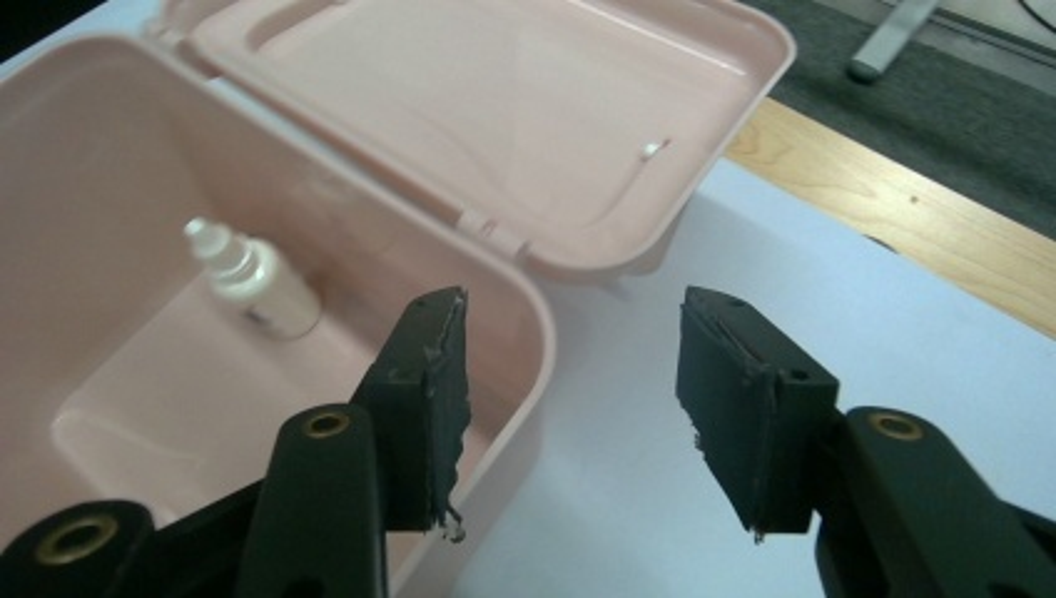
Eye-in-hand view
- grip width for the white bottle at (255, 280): 30 mm
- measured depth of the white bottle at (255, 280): 230 mm
